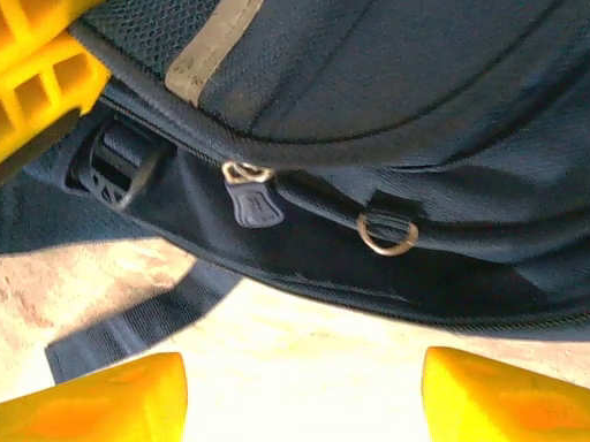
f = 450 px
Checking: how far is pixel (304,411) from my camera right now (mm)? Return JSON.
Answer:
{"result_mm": 219}
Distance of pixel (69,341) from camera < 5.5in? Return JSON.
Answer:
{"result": false}
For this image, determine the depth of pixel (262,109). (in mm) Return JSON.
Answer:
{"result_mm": 94}
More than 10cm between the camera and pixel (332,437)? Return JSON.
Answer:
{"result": true}
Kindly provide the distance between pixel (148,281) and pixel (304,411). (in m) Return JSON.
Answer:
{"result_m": 0.107}
